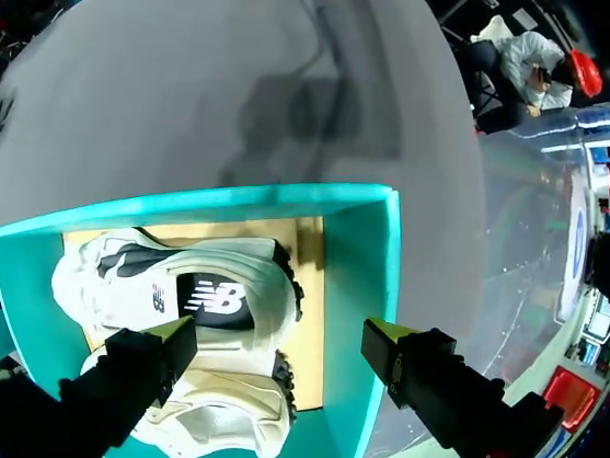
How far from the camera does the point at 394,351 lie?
0.075 m

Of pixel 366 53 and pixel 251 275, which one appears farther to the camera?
pixel 366 53

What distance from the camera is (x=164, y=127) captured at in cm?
21.4

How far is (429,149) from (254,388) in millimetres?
349

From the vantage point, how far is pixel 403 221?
10.54 inches

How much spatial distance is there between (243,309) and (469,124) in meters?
0.419

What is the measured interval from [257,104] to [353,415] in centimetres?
32.3

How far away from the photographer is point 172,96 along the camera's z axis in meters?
0.211

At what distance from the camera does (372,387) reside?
12.1 centimetres

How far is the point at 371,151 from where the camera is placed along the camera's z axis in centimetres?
25.5

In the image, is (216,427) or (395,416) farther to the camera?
(395,416)

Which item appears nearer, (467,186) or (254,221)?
(254,221)

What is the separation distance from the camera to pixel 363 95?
250 mm

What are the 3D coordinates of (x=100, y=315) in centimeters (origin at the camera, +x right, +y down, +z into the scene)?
(-18.2, 7.5, 13.5)

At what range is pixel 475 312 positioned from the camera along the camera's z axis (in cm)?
31.0

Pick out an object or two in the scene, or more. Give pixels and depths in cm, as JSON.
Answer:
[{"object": "full shoebox", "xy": [377, 305], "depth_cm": 12.5}]

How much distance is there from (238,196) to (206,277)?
0.118m

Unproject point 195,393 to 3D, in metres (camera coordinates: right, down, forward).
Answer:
(-0.095, 0.147, 0.151)
